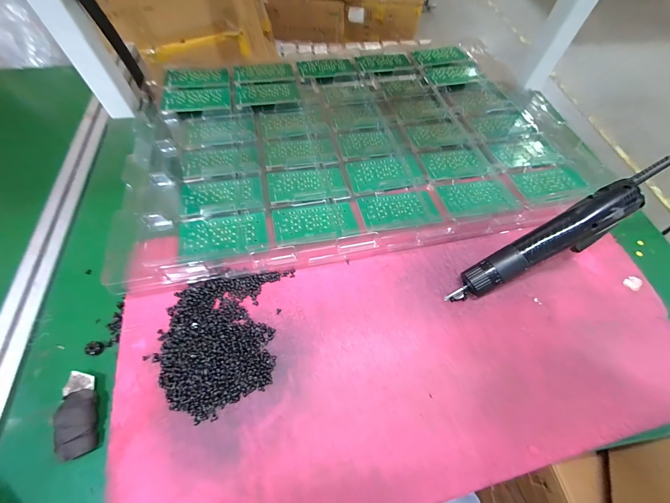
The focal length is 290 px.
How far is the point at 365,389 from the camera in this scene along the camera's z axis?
28.8 centimetres

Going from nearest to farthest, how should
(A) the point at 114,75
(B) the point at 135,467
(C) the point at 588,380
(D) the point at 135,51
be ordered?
(B) the point at 135,467, (C) the point at 588,380, (A) the point at 114,75, (D) the point at 135,51

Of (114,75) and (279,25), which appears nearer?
(114,75)

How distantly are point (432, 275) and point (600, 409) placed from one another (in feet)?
0.673

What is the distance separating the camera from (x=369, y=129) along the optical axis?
1.551ft

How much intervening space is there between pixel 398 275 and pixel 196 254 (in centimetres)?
24.5

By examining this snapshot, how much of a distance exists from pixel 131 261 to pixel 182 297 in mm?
79

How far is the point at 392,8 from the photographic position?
182.4 cm

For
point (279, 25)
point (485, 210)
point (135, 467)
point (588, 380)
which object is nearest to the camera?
point (135, 467)

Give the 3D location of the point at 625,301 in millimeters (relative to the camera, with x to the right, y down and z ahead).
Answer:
(350, 60, 343)

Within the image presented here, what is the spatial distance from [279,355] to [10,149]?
3.101ft

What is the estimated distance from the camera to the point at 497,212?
0.385 m

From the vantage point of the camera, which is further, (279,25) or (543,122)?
(279,25)

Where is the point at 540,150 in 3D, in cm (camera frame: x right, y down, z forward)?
(32.1, -15.7, 44.4)

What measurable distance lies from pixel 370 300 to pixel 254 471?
7.72 inches

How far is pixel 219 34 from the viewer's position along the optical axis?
0.785m

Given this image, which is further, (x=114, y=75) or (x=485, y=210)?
(x=114, y=75)

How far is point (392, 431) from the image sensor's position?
0.271 m

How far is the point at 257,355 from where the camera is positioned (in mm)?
297

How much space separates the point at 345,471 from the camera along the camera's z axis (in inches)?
10.04

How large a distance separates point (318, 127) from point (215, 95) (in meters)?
0.186

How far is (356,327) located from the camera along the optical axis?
31.9 cm

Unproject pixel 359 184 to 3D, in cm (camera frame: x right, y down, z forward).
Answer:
(3.5, -9.7, 41.1)
